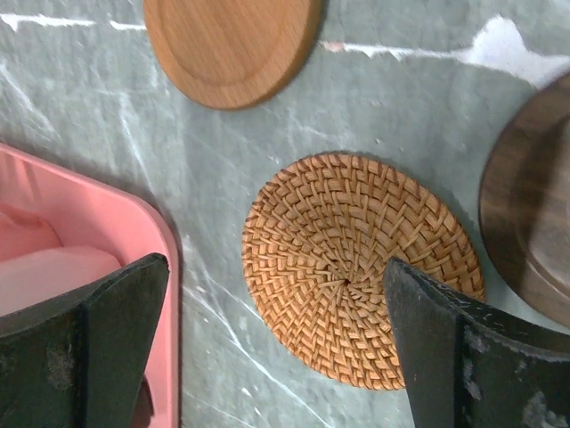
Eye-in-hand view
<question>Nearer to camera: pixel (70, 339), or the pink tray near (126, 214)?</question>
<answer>Pixel (70, 339)</answer>
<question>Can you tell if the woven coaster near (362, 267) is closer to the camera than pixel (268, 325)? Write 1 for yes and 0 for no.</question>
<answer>1</answer>
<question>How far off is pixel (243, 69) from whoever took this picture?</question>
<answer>6.4 inches</answer>
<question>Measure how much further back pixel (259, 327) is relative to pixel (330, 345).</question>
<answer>1.3 inches</answer>
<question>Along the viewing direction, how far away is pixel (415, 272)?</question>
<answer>4.7 inches</answer>
